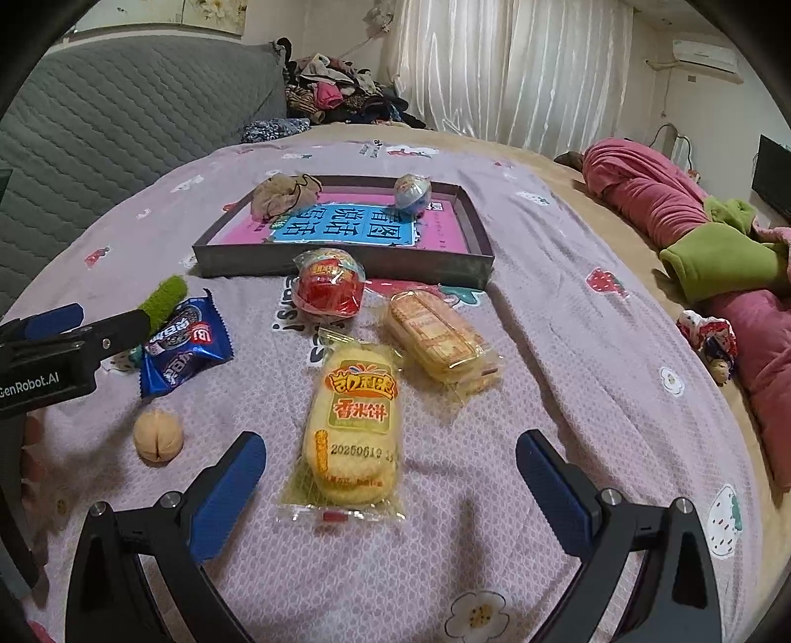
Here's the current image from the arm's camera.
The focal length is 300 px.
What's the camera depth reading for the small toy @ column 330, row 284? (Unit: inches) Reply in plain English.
It's 7.9in away.
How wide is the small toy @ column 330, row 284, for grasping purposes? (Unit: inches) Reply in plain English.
Best guess: 1.9in.
